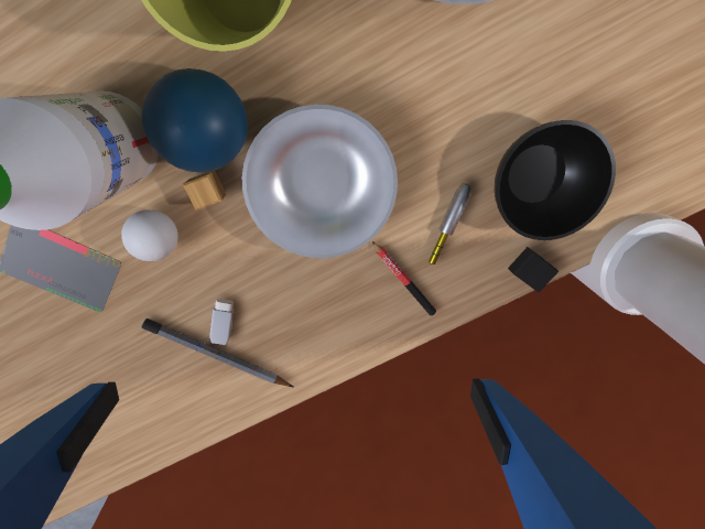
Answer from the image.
distance from camera to the bowl at <320, 181>:
35.7 cm
the bottle at <68, 155> observed depth:
23.3 cm
range to the plug at <452, 218>:
36.6 cm
the block at <204, 190> camera depth:
33.7 cm
greater camera distance (the ball at <195, 120>, the pencil at <404, 279>):
The pencil
range offset the surface at <594, 327> behind the surface at <310, 341>:
36.8 cm
